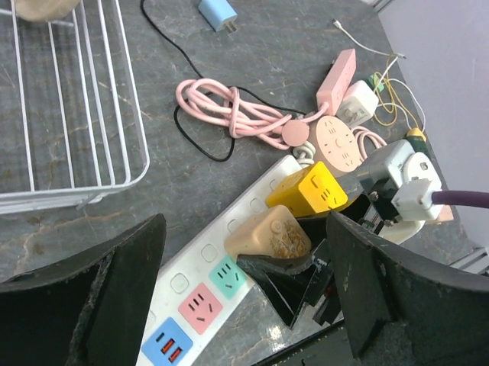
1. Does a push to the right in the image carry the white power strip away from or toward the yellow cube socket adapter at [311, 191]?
Toward
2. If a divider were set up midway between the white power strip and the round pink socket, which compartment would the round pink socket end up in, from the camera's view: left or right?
Right
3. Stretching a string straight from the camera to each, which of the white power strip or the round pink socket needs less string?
The white power strip
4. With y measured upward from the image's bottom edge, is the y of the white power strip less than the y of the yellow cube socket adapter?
Yes
